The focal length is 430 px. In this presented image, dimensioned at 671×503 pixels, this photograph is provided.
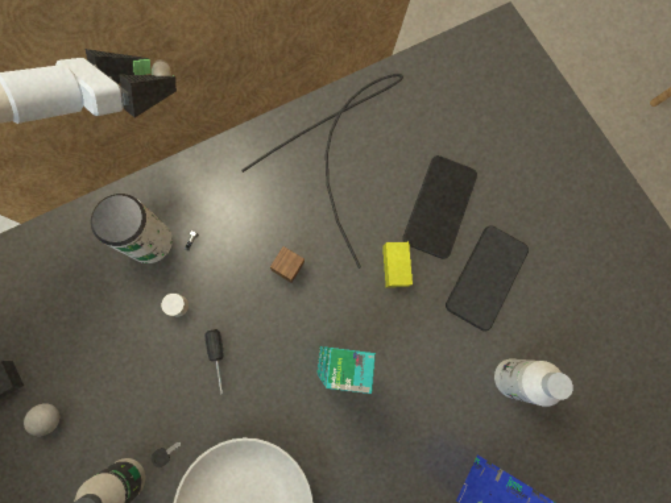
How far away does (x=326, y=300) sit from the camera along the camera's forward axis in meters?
0.63

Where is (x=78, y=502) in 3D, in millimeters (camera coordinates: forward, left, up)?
(447, 273, -267)

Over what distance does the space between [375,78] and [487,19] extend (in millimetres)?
227

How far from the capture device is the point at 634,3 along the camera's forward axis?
176.1 cm

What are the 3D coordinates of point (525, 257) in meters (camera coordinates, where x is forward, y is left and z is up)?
(0.662, -0.281, -0.009)

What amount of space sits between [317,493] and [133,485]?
232 mm

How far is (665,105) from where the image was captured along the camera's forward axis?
1674 millimetres

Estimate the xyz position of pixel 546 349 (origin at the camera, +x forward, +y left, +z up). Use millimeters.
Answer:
(643, -303, -141)

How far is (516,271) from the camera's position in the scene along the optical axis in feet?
2.15

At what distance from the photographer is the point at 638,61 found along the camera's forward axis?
5.596 feet

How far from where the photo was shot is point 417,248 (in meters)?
0.65

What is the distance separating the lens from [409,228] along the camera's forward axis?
655 millimetres

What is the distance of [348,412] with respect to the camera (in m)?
0.60

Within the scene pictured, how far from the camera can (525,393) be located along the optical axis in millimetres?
550
